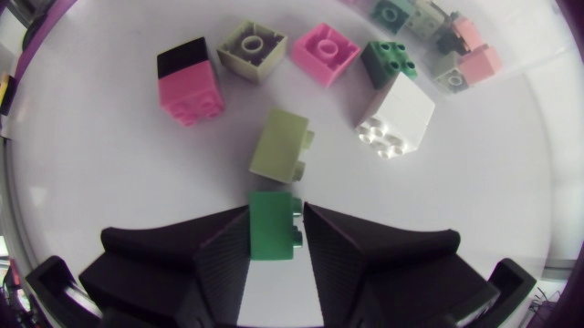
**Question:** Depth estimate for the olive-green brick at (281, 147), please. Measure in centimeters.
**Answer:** 9.2 cm.

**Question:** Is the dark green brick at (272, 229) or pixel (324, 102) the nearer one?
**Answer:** The dark green brick at (272, 229).

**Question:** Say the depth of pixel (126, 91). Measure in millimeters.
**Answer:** 124 mm.

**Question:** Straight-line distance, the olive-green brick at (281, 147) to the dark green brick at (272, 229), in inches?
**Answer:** 1.4 in.

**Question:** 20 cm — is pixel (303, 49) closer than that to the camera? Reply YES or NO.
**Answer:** YES.

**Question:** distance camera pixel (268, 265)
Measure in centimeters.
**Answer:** 11.1 cm.

